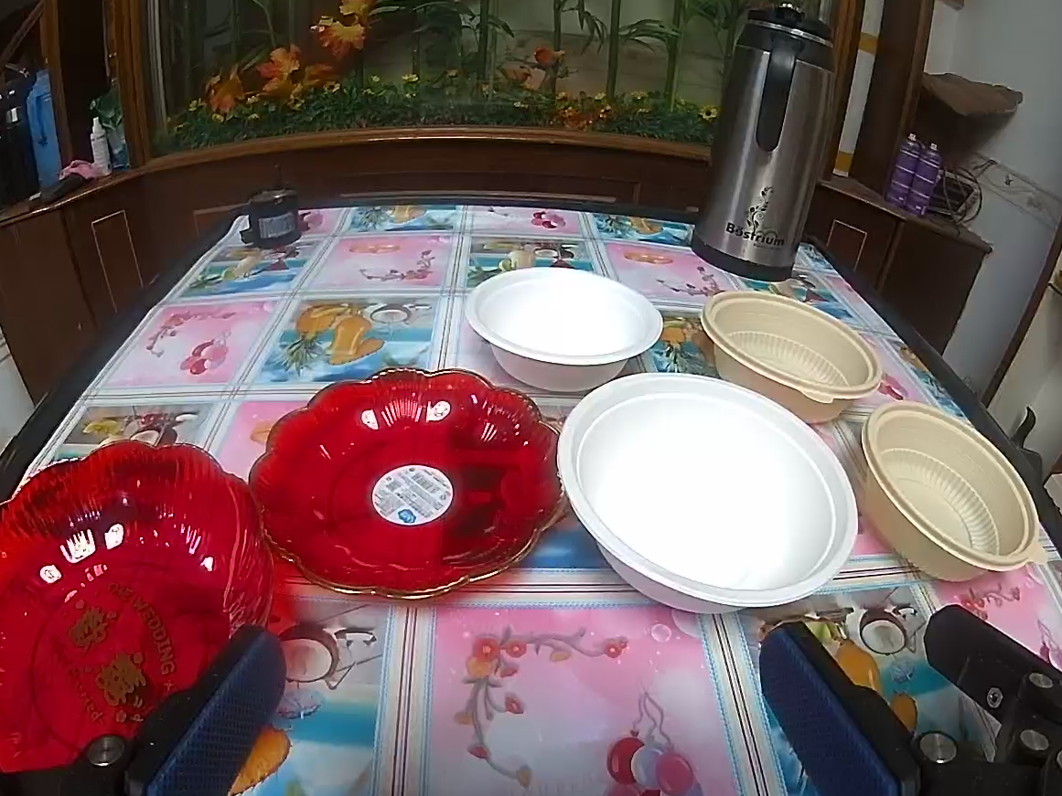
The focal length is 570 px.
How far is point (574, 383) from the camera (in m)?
0.36
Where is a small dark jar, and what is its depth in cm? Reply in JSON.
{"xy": [273, 218], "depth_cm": 53.5}
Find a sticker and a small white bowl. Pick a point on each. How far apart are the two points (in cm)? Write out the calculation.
Sticker: pixel (407, 482), depth ~ 30.8 cm
Small white bowl: pixel (563, 326), depth ~ 41.0 cm
Difference in the image plane ~ 14.6 cm
Depth difference = 41.0 - 30.8 = 10.2 cm
Total distance = sqrt(difference in the image plane**2 + depth difference**2) = sqrt(14.6**2 + 10.2**2) = 17.8 cm
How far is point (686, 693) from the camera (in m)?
0.23
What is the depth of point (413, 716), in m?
0.21
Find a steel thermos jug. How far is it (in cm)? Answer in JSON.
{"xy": [768, 148], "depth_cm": 45.6}
